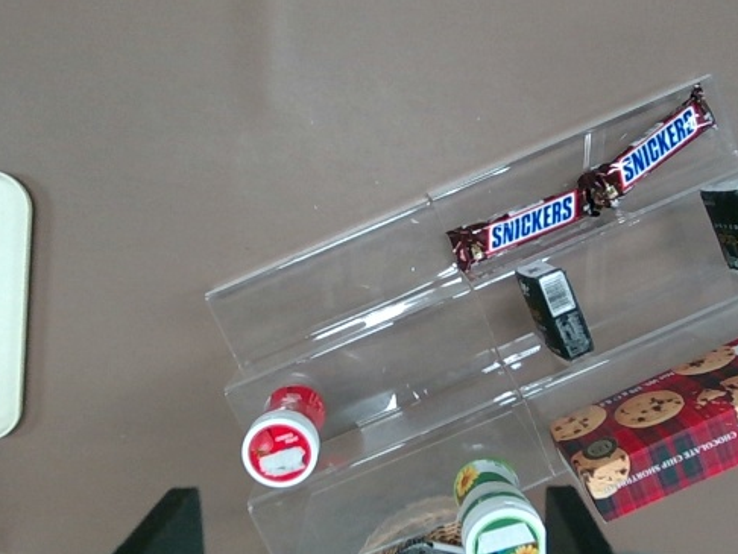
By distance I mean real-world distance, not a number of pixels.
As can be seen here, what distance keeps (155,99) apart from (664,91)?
18.27 inches

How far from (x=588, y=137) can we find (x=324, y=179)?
25.0cm

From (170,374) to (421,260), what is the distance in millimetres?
261

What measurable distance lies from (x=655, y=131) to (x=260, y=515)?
450mm

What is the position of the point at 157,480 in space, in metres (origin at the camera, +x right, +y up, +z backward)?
(-0.206, -0.200, -0.610)

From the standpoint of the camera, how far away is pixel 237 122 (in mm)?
561

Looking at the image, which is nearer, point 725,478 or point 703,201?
point 703,201

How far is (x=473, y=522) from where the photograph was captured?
0.340 meters

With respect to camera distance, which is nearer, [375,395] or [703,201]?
[703,201]

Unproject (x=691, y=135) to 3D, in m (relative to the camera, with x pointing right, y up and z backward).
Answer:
(0.279, 0.122, -0.504)

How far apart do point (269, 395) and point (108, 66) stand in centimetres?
32.4

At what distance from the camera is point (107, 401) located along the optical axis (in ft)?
1.945

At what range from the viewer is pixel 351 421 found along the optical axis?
590 mm

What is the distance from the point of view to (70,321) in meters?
0.586

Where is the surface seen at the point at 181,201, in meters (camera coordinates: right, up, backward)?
(-0.170, 0.069, -0.569)

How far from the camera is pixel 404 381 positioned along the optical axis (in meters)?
0.584

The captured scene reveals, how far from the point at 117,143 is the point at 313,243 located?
195 mm

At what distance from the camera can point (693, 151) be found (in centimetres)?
54.5

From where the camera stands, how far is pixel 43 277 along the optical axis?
58.1 centimetres

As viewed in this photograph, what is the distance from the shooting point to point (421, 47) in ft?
1.799
